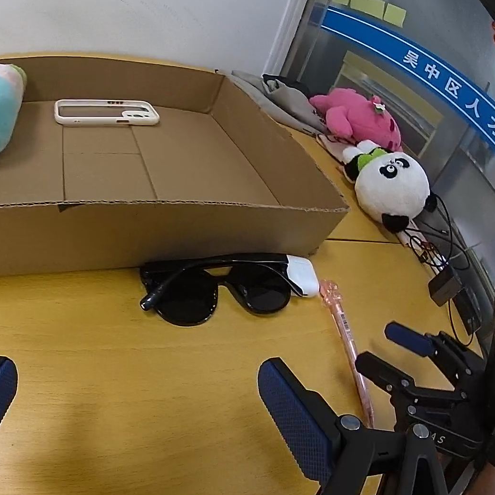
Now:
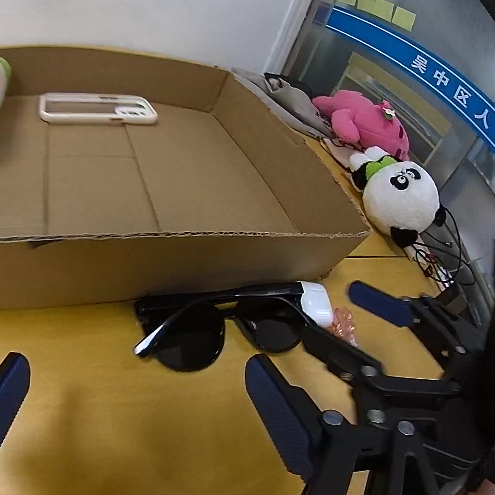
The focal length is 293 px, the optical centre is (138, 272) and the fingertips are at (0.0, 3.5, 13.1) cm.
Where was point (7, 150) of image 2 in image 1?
[28, 149]
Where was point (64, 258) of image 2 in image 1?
[79, 226]
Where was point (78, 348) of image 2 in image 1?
[92, 305]
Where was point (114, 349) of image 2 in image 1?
[123, 306]
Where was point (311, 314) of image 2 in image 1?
[298, 283]
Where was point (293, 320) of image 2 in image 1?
[282, 288]
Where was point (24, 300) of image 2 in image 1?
[46, 264]
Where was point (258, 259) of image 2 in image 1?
[247, 231]
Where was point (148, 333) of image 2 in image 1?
[151, 291]
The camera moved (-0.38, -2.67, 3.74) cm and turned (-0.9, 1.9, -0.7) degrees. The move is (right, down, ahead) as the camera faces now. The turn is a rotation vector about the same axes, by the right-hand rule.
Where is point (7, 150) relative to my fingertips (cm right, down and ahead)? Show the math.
Match in image 1: (28, 149)
Lens distortion: too large to triangulate
Estimated depth ≈ 25.9 cm
Right of the camera ≈ -13.3 cm
Down from the camera ≈ -12.4 cm
From the fingertips = (right, down, depth) - fingertips = (-13.3, -12.4, 25.9) - (0.0, 3.5, 13.1) = (-13.3, -15.9, 12.8) cm
Would the fingertips close on that exact spot? no
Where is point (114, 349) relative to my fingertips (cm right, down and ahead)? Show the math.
Match in image 1: (123, 306)
Lens distortion: small
Without the rotation = (123, 306) rotated by (0.9, -1.9, 0.7) degrees = (113, 301)
Parallax in y = 301 - 349 = -48 px
Pixels from centre = 301 - 272 = 29 px
Depth = (focal length × move down - pixels from centre × move ahead) / parallax = (293 × (-2.67) - 29 × 3.74) / (-48) = (-782.31 - 108.46) / (-48) = -890.77 / (-48) = 18.6 cm
Right of the camera ≈ -1.6 cm
Down from the camera ≈ 5.0 cm
From the fingertips = (right, down, depth) - fingertips = (-1.6, 5.0, 18.6) - (0.0, 3.5, 13.1) = (-1.6, 1.5, 5.5) cm
Would the fingertips close on that exact spot? no
